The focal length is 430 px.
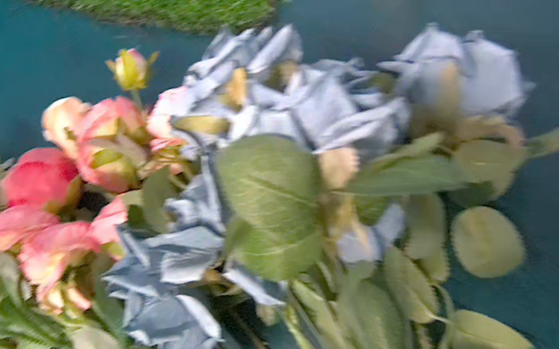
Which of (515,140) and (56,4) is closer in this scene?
(515,140)

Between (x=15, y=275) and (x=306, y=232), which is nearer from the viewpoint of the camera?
(x=306, y=232)

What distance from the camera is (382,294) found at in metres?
0.243

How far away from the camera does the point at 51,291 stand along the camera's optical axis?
1.015ft

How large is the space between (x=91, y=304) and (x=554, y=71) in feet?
1.204

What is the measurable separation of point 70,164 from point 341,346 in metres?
0.278

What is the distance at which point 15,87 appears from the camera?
47.4 centimetres

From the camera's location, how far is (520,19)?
336 millimetres

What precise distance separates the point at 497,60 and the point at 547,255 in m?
0.119

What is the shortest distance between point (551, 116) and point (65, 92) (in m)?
0.442

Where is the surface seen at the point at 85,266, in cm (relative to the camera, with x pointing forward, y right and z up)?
(31.9, -15.2, -6.7)

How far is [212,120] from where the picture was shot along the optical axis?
23.6cm

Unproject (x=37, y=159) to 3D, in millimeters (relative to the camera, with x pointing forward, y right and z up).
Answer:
(359, -213, 13)

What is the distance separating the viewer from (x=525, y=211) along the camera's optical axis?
0.287m

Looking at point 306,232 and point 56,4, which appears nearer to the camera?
point 306,232

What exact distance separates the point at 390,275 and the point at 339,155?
0.346 ft

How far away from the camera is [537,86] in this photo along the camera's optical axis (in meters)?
0.314

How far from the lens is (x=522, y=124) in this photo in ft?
1.010

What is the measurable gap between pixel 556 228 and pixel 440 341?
0.098m

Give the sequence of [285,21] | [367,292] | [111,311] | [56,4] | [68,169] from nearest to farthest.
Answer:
[367,292], [111,311], [68,169], [285,21], [56,4]

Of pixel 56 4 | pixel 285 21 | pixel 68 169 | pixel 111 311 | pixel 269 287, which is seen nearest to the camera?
pixel 269 287

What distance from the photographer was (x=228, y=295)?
0.303 m

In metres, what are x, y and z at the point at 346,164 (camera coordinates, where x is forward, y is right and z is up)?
(0.180, 0.027, 0.004)
